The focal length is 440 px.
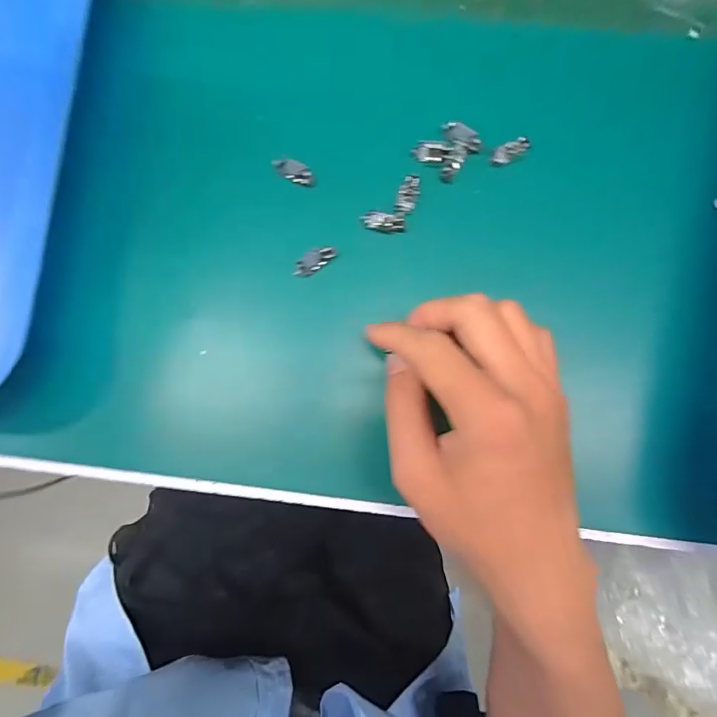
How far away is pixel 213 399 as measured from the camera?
411mm

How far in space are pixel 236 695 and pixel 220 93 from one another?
386mm

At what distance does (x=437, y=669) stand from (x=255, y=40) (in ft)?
1.653

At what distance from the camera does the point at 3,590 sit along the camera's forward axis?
4.241 ft

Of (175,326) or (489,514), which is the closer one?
(489,514)

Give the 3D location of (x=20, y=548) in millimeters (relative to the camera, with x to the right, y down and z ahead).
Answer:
(-1024, 576, 1332)

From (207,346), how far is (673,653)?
0.742m

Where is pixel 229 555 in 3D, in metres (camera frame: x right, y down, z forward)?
(-0.102, 0.156, 0.349)

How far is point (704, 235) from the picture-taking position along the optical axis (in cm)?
26.6

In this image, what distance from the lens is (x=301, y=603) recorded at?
1.144 ft

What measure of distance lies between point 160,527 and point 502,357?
0.312m

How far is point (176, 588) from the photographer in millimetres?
344

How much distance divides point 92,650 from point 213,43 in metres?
0.463

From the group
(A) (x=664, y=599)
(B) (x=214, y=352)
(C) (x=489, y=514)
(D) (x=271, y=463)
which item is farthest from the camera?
(A) (x=664, y=599)

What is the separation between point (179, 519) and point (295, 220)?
270mm

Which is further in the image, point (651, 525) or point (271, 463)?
point (271, 463)

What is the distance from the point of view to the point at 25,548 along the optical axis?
1342 millimetres

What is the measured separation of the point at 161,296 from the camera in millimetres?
350

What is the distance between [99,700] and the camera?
8.66 inches

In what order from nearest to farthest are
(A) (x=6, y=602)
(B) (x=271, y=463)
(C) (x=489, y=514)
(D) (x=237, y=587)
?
(C) (x=489, y=514)
(D) (x=237, y=587)
(B) (x=271, y=463)
(A) (x=6, y=602)

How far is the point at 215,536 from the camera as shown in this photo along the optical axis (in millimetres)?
352

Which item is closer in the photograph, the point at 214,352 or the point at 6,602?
the point at 214,352

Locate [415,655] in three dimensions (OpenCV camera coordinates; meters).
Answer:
(0.046, 0.242, 0.359)
